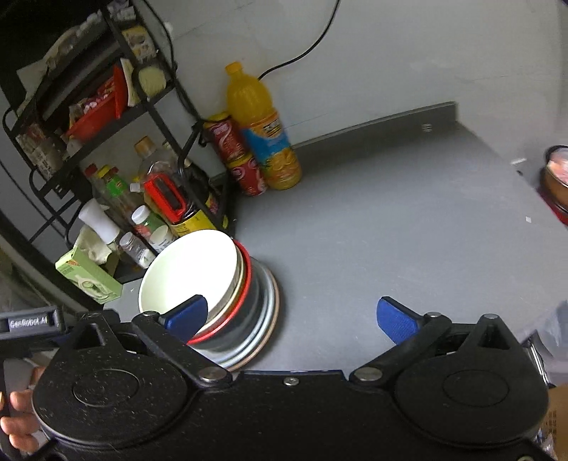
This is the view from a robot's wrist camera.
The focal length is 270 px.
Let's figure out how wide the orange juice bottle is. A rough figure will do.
0.08 m.
